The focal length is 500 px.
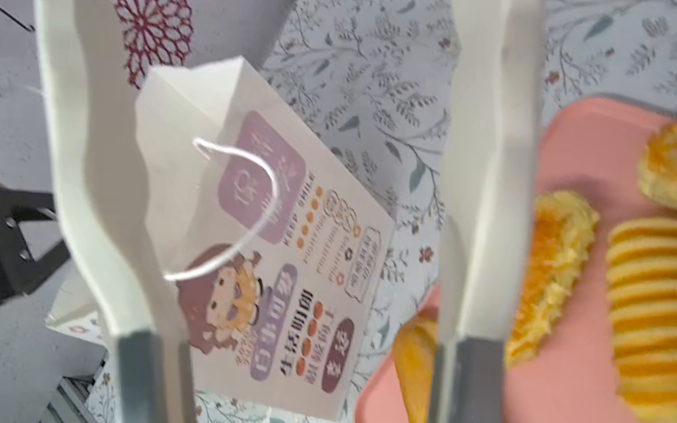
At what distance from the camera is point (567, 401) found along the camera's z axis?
0.405 meters

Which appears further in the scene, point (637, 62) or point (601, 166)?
point (637, 62)

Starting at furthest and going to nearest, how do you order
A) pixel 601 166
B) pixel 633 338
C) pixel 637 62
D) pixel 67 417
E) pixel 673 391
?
pixel 67 417, pixel 637 62, pixel 601 166, pixel 633 338, pixel 673 391

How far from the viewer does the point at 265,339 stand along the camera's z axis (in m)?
0.395

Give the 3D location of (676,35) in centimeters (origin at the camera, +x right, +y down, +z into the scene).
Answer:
(30.9, -14.9, 49.3)

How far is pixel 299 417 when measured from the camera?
0.518 meters

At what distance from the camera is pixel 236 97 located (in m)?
0.334

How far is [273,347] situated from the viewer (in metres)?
0.402

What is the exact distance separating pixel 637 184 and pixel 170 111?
40.2 centimetres

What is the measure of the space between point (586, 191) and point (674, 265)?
107mm

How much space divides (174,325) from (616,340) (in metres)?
0.396

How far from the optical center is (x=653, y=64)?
49.3cm

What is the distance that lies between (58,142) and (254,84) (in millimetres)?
286

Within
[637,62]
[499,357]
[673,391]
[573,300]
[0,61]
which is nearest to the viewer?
[499,357]

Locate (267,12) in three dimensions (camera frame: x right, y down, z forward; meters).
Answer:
(-0.125, -0.317, 0.872)

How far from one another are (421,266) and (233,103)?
10.76 inches

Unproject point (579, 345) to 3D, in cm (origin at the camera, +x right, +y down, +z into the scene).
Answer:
(19.7, 10.5, 41.8)

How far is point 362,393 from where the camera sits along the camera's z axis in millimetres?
482

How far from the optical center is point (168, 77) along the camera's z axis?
398 mm

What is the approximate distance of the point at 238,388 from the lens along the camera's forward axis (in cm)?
37.3

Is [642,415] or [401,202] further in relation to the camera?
[401,202]

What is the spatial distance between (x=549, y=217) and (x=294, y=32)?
508 millimetres
